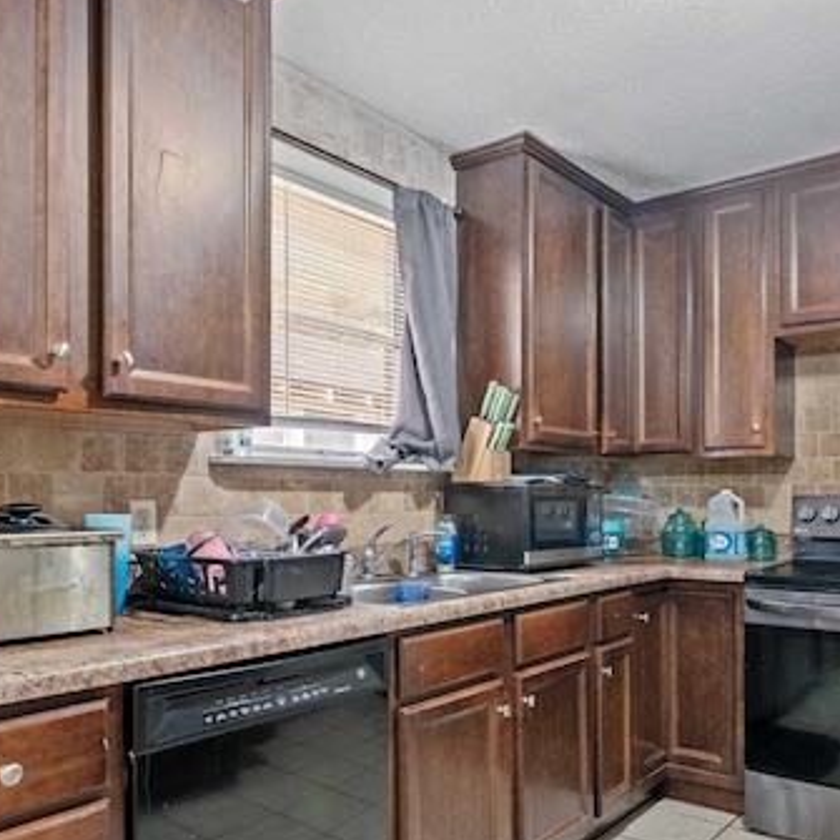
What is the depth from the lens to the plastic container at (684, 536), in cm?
367.8
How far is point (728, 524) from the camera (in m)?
3.525
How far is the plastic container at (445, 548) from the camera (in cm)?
285.5
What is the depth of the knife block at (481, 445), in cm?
294.3
